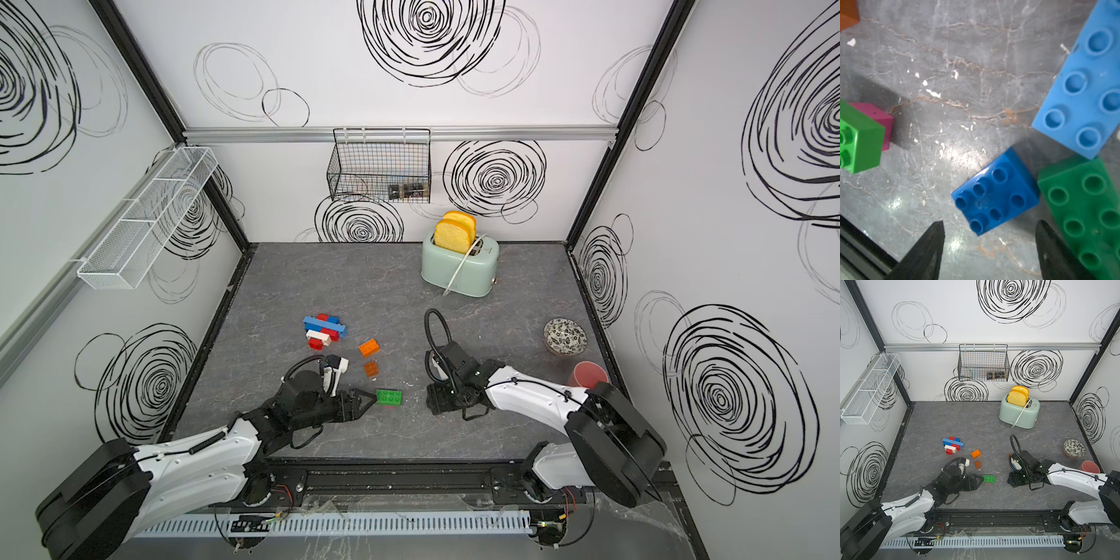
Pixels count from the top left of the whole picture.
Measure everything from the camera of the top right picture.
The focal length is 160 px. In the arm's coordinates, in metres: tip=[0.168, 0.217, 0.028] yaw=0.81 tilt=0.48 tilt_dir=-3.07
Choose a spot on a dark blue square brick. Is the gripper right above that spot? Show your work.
Dark blue square brick: at (996, 191)
Going straight down, the gripper lands at: (991, 226)
Gap right in the picture ≈ 0.003 m
Gap up in the picture ≈ 0.022 m
Picture right, in the arm's axes = (cos(yaw), sin(yaw)) = (cos(0.81), sin(0.81)) = (0.689, 0.724)
Picture up, in the arm's axes = (-sin(yaw), cos(yaw)) = (-0.724, 0.689)
Move = gap right × picture right + gap up × picture up = 0.003 × (0.689, 0.724) + 0.022 × (-0.724, 0.689) = (-0.014, 0.017) m
New position = tip + move = (0.168, 0.217) + (-0.014, 0.017) = (0.154, 0.234) m
Length of the move = √((-0.014)² + 0.017²) = 0.022 m
Lined up (within 0.02 m)? 0.022 ≥ 0.02, so no
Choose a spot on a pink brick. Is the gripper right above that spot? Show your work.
Pink brick: at (879, 118)
Going straight down, the gripper lands at: (991, 226)
Gap right in the picture ≈ -0.099 m
Gap up in the picture ≈ 0.060 m
Picture right, in the arm's axes = (cos(yaw), sin(yaw)) = (cos(0.81), sin(0.81)) = (0.689, 0.724)
Picture up, in the arm's axes = (-sin(yaw), cos(yaw)) = (-0.724, 0.689)
Move = gap right × picture right + gap up × picture up = -0.099 × (0.689, 0.724) + 0.060 × (-0.724, 0.689) = (-0.112, -0.030) m
New position = tip + move = (0.168, 0.217) + (-0.112, -0.030) = (0.056, 0.187) m
Length of the move = √((-0.112)² + (-0.030)²) = 0.116 m
Lined up (within 0.02 m)? 0.116 ≥ 0.02, so no
